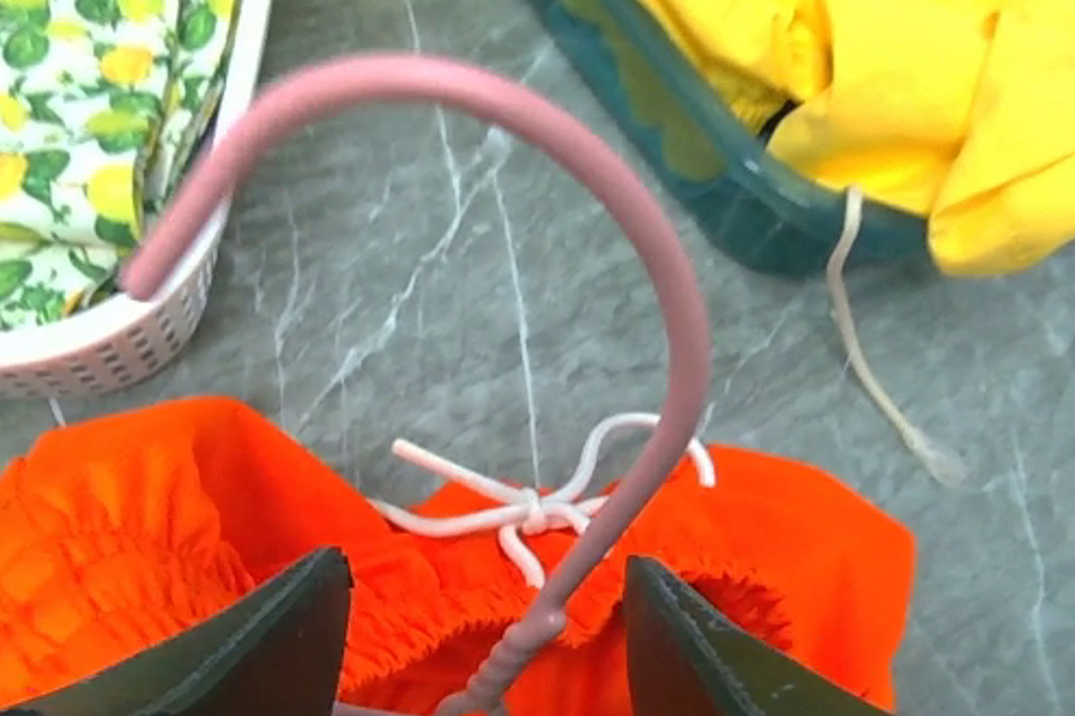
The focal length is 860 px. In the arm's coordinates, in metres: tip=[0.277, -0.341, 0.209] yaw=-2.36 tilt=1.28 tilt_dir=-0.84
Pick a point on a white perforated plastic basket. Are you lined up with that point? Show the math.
White perforated plastic basket: pixel (94, 340)
Spot straight below the gripper: (425, 685)
Gap right in the image ≈ -0.111 m
Gap up in the image ≈ 0.095 m
Image right, in the arm's axes = (cos(yaw), sin(yaw)) = (cos(-2.36), sin(-2.36)) = (-0.710, -0.704)
Image up, in the arm's axes = (-sin(yaw), cos(yaw)) = (0.704, -0.710)
Move = gap right × image right + gap up × image up = -0.111 × (-0.710, -0.704) + 0.095 × (0.704, -0.710) = (0.146, 0.011) m
Goal = tip + move = (0.277, -0.341) + (0.146, 0.011) = (0.423, -0.330) m
Distance to move = √(0.146² + 0.011²) = 0.146 m
Lined up (within 0.02 m)? 0.146 ≥ 0.02, so no
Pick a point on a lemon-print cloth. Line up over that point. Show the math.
Lemon-print cloth: pixel (22, 94)
Spot straight below the gripper: (425, 685)
Gap right in the image ≈ -0.178 m
Gap up in the image ≈ 0.232 m
Image right, in the arm's axes = (cos(yaw), sin(yaw)) = (cos(-2.36), sin(-2.36)) = (-0.710, -0.704)
Image up, in the arm's axes = (-sin(yaw), cos(yaw)) = (0.704, -0.710)
Move = gap right × image right + gap up × image up = -0.178 × (-0.710, -0.704) + 0.232 × (0.704, -0.710) = (0.290, -0.039) m
Goal = tip + move = (0.277, -0.341) + (0.290, -0.039) = (0.567, -0.380) m
Distance to move = √(0.290² + (-0.039)²) = 0.293 m
Lined up to begin with (within 0.02 m)? 0.293 ≥ 0.02, so no
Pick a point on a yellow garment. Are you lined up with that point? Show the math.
Yellow garment: pixel (973, 83)
Spot straight below the gripper: (425, 685)
Gap right in the image ≈ 0.181 m
Gap up in the image ≈ 0.211 m
Image right, in the arm's axes = (cos(yaw), sin(yaw)) = (cos(-2.36), sin(-2.36)) = (-0.710, -0.704)
Image up, in the arm's axes = (-sin(yaw), cos(yaw)) = (0.704, -0.710)
Move = gap right × image right + gap up × image up = 0.181 × (-0.710, -0.704) + 0.211 × (0.704, -0.710) = (0.020, -0.277) m
Goal = tip + move = (0.277, -0.341) + (0.020, -0.277) = (0.297, -0.618) m
Distance to move = √(0.020² + (-0.277)²) = 0.278 m
Lined up (within 0.02 m)? 0.278 ≥ 0.02, so no
